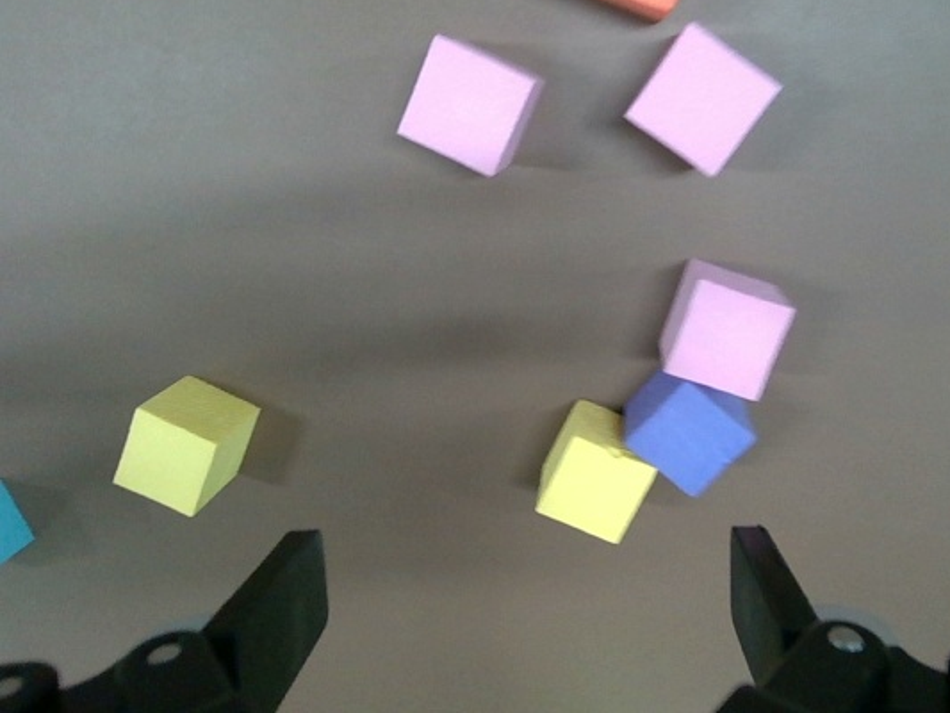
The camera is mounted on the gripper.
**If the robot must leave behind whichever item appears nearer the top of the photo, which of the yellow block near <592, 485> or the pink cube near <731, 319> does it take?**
The yellow block

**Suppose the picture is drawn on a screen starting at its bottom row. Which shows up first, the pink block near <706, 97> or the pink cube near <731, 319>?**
The pink cube

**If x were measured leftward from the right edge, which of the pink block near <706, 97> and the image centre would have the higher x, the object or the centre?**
The centre

